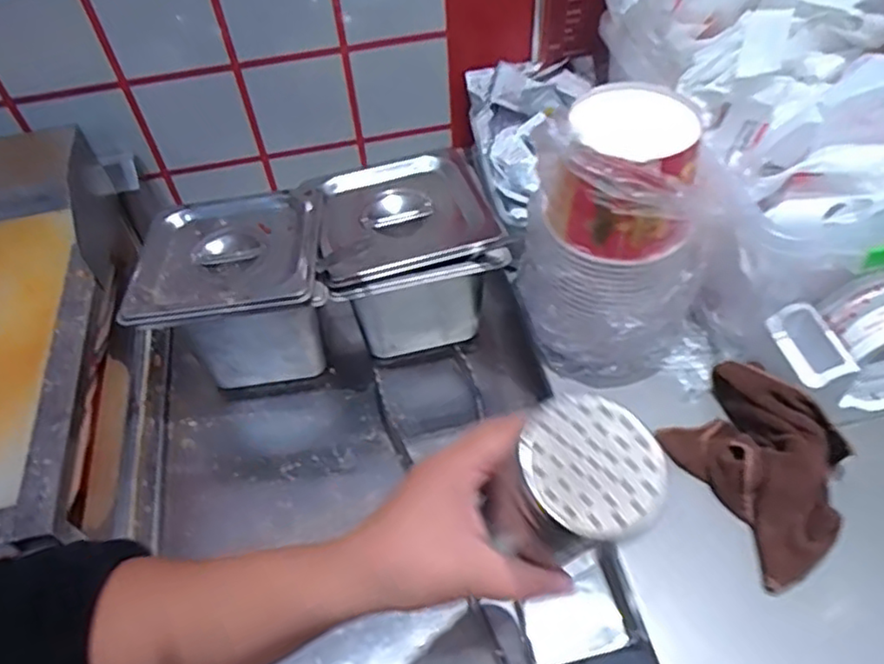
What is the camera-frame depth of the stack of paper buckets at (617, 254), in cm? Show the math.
Opposite edges: (634, 81), (597, 388)
True span parallel to the image plane ≈ 26.8 cm
Span in pixels = √((634 − 597)² + (388 − 81)²) = 309 px
Focal length ≈ 670 px
Distance = focal length × true span / span in pixels = 670 × 26.8 / 309 = 58.1 cm
